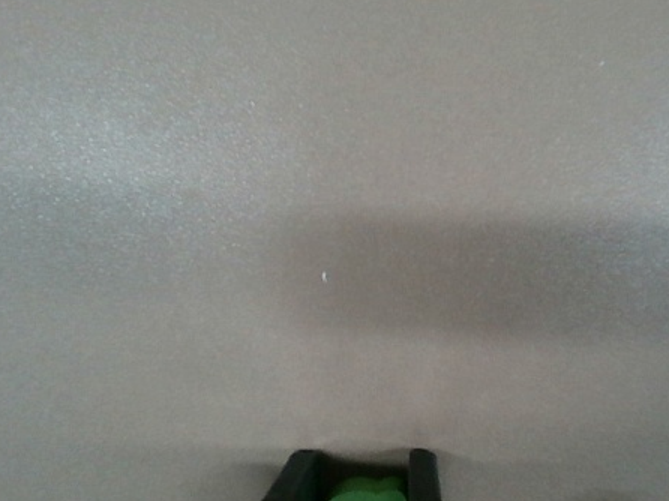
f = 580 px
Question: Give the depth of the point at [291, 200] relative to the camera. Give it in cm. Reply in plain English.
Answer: Maybe 15.2 centimeters.

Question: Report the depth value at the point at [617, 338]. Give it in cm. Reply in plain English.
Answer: That's 14.6 centimeters.

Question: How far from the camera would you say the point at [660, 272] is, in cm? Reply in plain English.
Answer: Roughly 14.4 centimeters.

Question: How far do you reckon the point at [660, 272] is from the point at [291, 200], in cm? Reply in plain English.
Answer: 9.8 centimeters or so.

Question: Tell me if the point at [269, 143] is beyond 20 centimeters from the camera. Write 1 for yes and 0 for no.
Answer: 0

